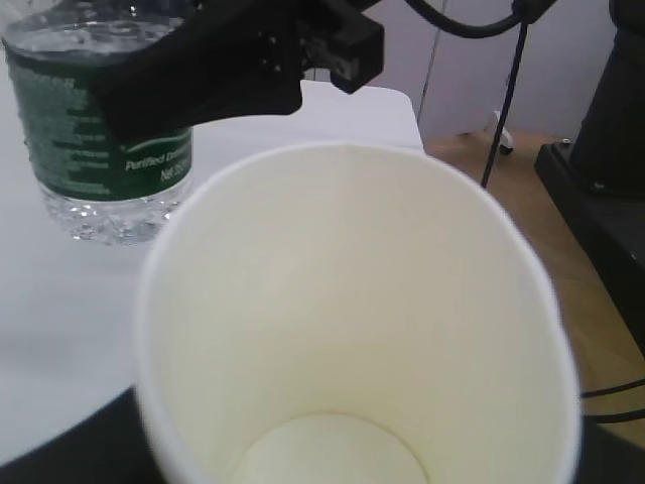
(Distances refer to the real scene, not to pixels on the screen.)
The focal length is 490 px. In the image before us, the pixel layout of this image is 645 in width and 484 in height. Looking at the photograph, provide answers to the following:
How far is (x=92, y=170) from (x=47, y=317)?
10.6 cm

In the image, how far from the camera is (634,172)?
0.352 metres

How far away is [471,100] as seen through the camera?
2153 millimetres

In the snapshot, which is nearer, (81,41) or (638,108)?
(81,41)

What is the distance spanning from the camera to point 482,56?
2.035 metres

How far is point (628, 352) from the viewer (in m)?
1.421

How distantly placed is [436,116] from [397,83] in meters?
0.270

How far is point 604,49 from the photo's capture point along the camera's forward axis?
2215 mm

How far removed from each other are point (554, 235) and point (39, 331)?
1.898 m

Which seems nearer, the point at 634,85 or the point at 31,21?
the point at 31,21

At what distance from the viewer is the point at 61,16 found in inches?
6.80

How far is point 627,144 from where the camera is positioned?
13.78 inches

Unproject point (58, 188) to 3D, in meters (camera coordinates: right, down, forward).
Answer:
(-0.106, -0.015, 0.202)

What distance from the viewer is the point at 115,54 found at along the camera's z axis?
179 mm

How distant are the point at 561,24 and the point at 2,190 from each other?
2315 millimetres

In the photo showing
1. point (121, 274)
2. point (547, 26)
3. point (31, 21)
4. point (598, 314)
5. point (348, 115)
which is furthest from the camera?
point (547, 26)

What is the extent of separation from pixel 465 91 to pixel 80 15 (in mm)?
2122

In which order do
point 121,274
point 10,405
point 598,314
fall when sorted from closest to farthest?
point 10,405
point 121,274
point 598,314

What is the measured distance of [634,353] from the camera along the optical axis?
141.9cm

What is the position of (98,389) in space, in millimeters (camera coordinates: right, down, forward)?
(-101, 74, 225)

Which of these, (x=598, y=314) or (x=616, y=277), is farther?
(x=598, y=314)

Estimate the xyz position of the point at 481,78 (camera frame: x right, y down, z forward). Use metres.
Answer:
(0.666, -0.619, 2.095)
